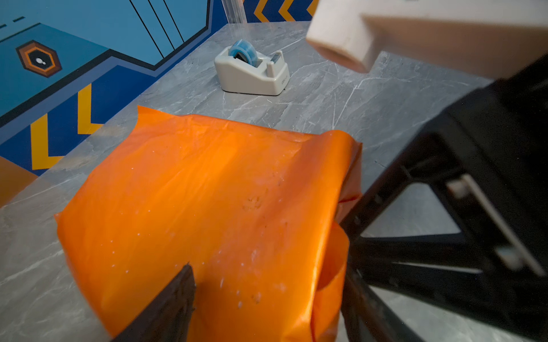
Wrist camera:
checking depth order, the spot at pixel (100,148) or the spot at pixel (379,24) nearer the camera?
The spot at pixel (379,24).
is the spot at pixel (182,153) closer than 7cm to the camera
No.
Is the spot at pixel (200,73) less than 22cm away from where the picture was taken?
No.
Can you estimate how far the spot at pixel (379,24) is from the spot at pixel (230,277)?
11.9cm.
